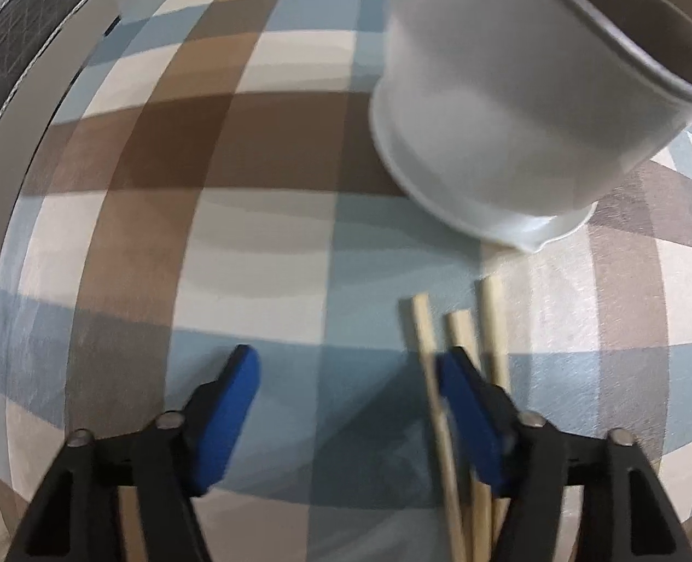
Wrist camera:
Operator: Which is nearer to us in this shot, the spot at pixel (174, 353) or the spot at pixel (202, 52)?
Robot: the spot at pixel (174, 353)
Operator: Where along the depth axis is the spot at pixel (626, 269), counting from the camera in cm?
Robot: roughly 13.1cm
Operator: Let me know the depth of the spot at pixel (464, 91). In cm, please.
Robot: roughly 7.0cm
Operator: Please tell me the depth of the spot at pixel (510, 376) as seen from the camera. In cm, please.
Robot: roughly 11.9cm
